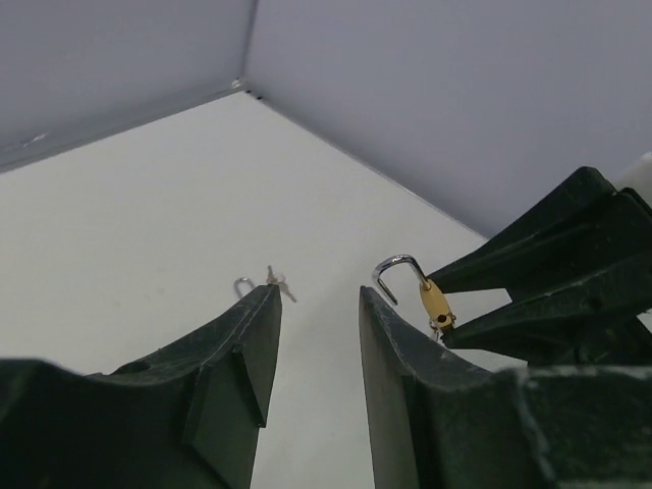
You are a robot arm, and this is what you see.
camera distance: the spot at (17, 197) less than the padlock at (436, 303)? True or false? False
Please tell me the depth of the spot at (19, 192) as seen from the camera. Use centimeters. Approximately 47.8 centimeters
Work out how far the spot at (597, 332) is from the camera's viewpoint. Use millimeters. Approximately 226 millimeters
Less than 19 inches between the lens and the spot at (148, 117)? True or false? False
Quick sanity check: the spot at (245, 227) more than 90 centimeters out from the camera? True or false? False
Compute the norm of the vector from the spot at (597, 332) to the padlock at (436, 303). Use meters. Approximately 0.093 meters
